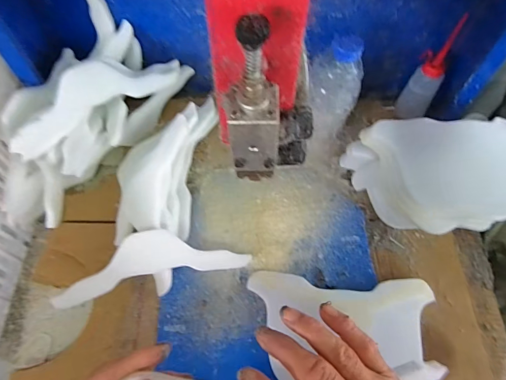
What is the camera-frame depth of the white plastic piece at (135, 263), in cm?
47.7
